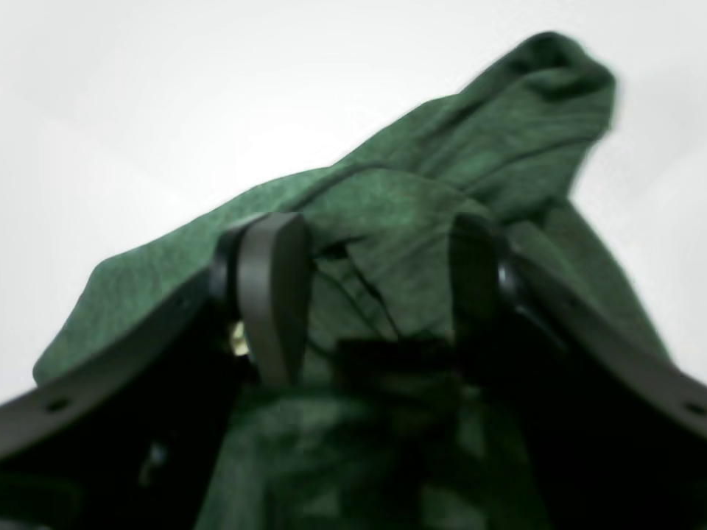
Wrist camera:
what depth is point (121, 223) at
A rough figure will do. 8 inches
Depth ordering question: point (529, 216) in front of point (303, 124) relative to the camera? yes
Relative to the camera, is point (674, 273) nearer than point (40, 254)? yes
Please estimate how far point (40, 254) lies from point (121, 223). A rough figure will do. 2 inches
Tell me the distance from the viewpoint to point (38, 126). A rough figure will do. 9 inches
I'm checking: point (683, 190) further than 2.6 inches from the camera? yes
